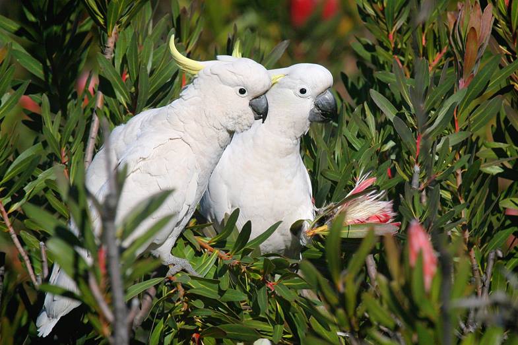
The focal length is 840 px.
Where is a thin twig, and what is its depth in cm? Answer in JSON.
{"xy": [99, 103], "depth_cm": 117.8}
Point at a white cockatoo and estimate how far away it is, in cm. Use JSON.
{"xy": [171, 157], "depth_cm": 108.5}
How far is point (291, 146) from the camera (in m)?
1.214
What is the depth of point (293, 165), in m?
1.222
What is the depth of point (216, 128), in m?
1.104
